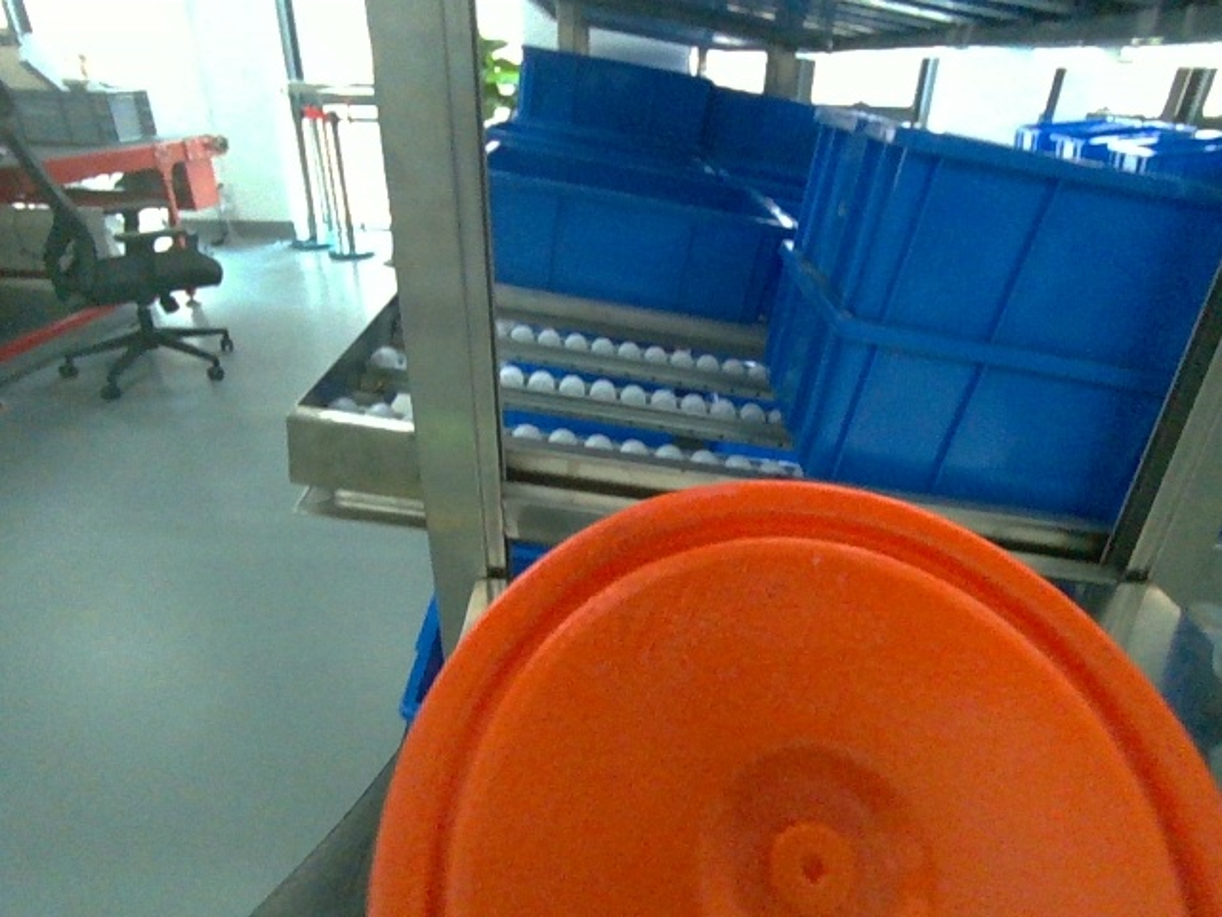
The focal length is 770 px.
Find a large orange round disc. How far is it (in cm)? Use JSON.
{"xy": [812, 719], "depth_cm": 8.3}
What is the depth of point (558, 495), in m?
0.675
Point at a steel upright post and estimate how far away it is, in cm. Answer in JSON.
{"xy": [442, 287], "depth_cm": 54.4}
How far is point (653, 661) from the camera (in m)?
0.082
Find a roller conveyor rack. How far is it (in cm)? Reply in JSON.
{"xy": [571, 381], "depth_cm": 90.2}
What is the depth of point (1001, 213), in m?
0.640
